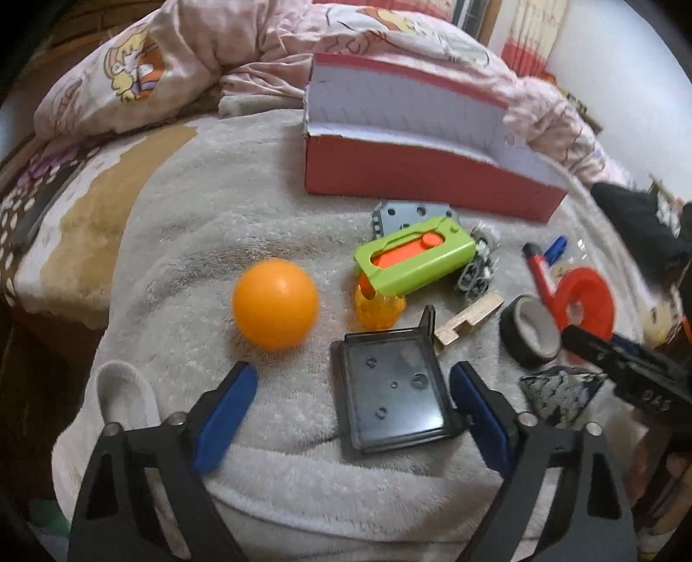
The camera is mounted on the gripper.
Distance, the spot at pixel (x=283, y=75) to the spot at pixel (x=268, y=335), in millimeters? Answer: The straight-line distance between the spot at pixel (x=283, y=75) and the spot at pixel (x=268, y=335) is 363 millimeters.
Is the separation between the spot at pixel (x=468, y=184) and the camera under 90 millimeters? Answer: no
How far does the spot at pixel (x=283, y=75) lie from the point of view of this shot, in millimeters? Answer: In camera coordinates, the spot at pixel (x=283, y=75) has a depth of 270 millimeters.
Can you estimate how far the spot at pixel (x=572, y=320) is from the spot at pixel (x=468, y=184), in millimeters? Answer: A straight line from the spot at pixel (x=468, y=184) to the spot at pixel (x=572, y=320) would be 146 millimeters long.
